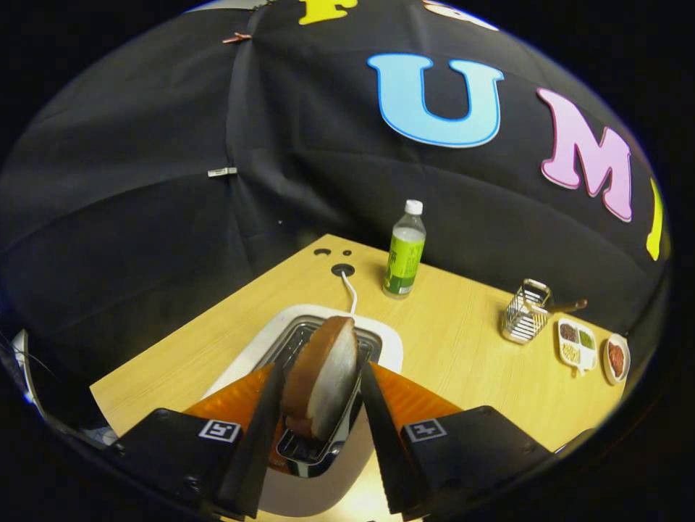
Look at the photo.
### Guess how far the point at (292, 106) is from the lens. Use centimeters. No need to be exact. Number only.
55

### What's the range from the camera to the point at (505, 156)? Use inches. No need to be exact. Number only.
16

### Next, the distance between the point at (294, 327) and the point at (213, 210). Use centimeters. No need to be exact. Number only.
62

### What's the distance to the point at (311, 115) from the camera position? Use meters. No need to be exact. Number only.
0.55

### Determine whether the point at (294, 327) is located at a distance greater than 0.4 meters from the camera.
no

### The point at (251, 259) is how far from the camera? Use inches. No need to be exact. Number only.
31

